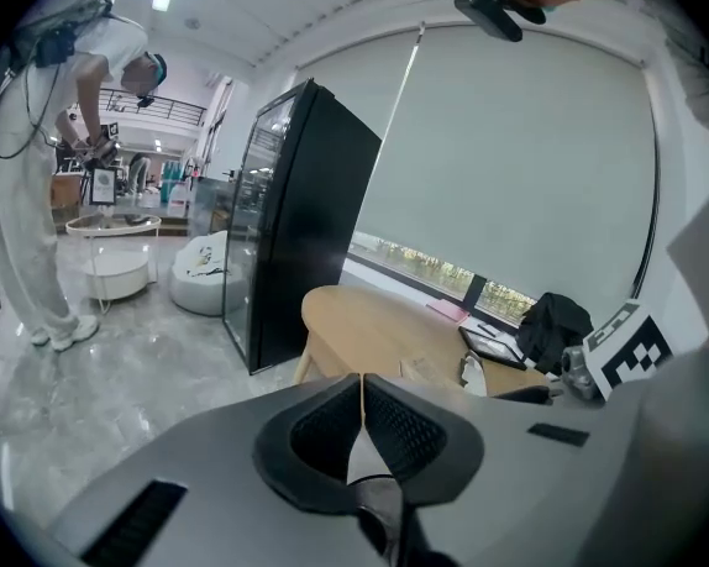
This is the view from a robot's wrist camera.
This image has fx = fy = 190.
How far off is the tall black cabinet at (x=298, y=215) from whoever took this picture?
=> 21.7 inches.
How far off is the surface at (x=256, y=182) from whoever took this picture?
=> 20.7 inches.
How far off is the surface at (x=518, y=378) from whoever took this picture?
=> 13.9 inches.
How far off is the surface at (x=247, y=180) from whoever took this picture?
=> 22.7 inches.
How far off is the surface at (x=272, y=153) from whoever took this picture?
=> 17.9 inches.
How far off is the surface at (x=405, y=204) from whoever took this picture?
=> 40.3 inches.
